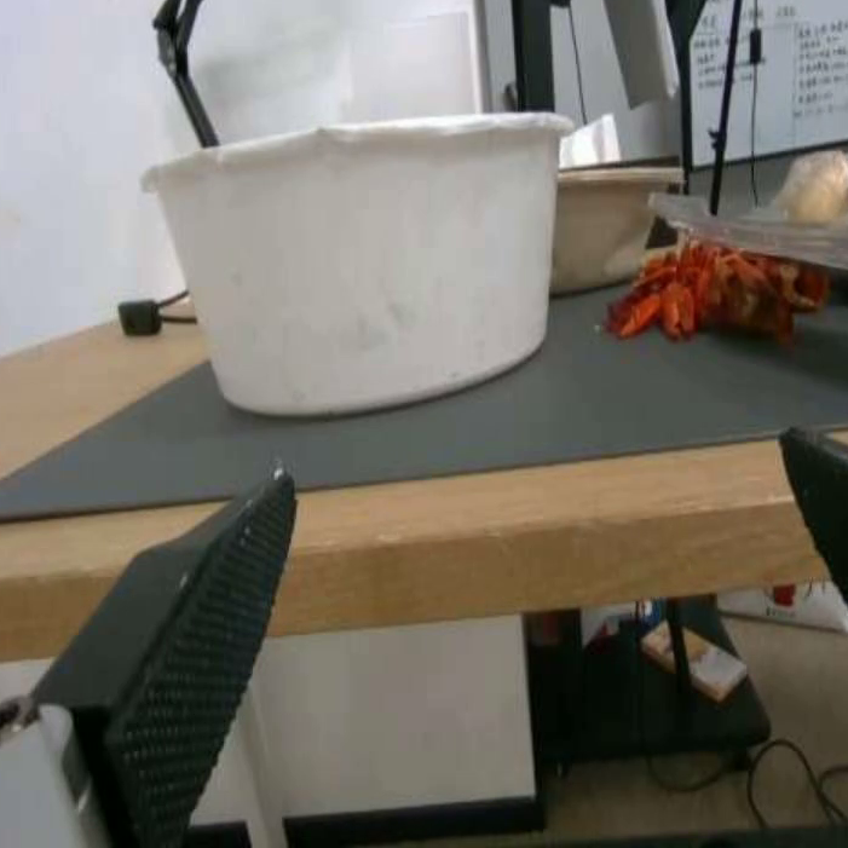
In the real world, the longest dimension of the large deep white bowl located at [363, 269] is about 7.3 inches.
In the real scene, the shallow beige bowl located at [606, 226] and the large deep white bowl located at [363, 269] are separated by 10.4 inches, point to point.
